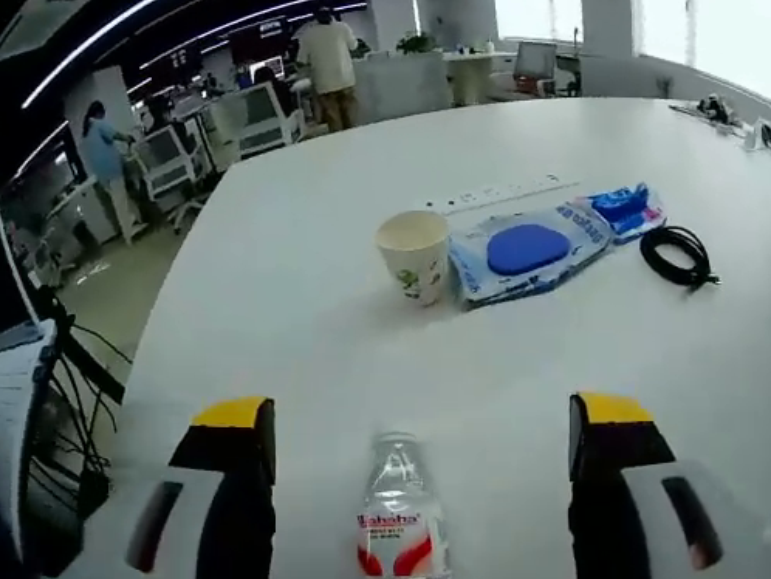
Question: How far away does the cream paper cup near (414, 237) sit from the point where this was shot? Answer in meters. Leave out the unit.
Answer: 0.33

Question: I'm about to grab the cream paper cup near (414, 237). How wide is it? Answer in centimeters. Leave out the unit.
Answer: 6

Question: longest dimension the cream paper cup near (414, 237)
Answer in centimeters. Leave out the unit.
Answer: 9

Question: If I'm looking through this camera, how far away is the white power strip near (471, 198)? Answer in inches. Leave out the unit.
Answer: 20

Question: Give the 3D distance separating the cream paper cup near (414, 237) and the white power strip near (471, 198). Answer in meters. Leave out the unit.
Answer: 0.20

